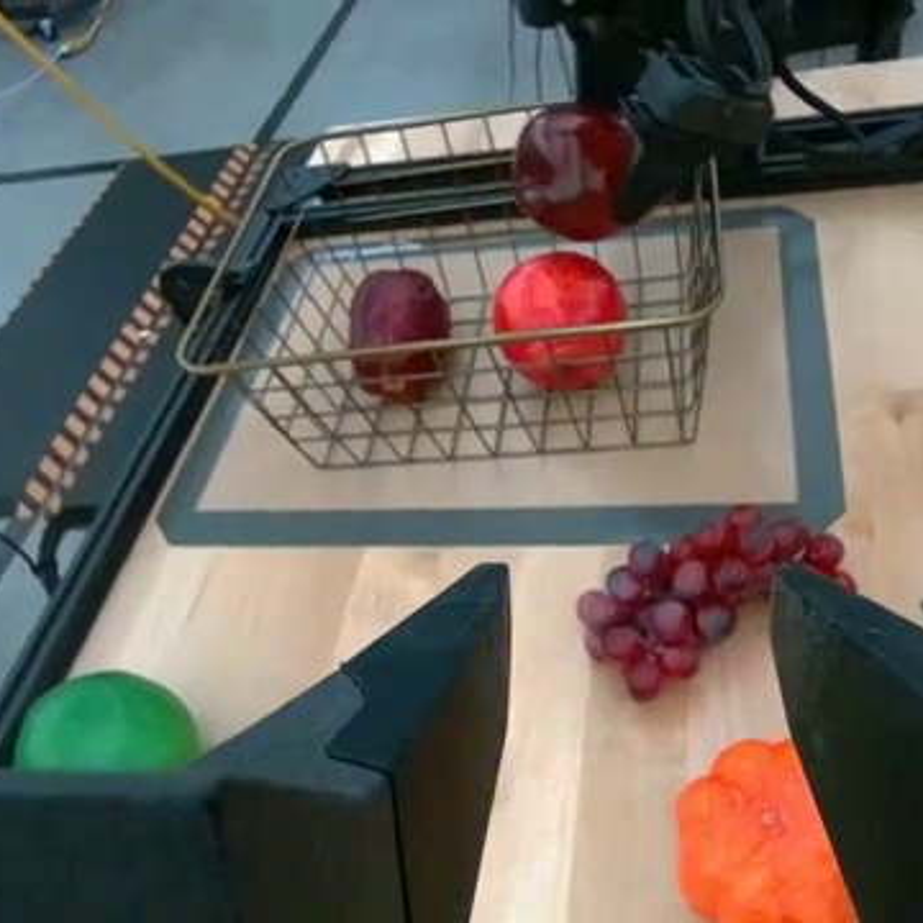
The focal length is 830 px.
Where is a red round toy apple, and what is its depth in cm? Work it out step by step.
Pixel: (575, 142)
Endpoints: (557, 234), (583, 108)
Size in pixels = sqrt((583 - 557)^2 + (234 - 108)^2) = 129 px
Actual size: about 6.6 cm
Distance = focal length * actual size / size in pixels = 830 * 6.6 / 129 = 42.5 cm
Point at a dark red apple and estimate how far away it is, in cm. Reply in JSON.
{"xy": [398, 306], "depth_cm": 51.8}
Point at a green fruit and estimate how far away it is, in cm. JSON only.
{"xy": [108, 721], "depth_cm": 37.0}
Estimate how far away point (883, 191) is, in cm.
59.4
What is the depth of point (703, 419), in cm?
49.3
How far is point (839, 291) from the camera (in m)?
0.540
